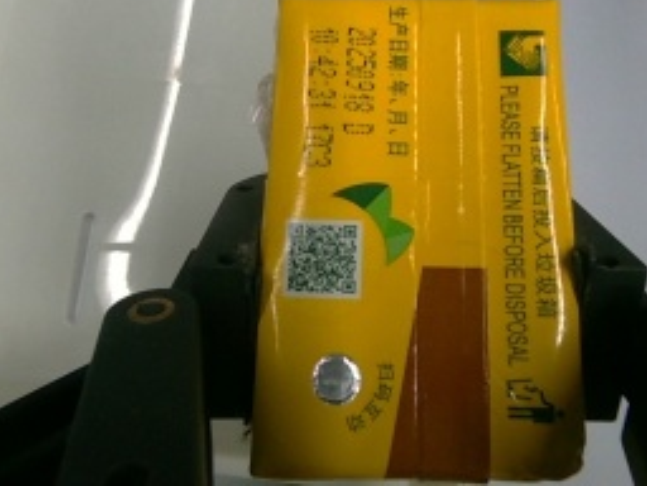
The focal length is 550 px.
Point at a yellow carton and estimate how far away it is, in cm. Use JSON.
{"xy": [420, 378], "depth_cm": 7.0}
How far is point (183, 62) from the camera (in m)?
0.190
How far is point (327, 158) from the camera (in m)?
0.076
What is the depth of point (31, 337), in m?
0.175
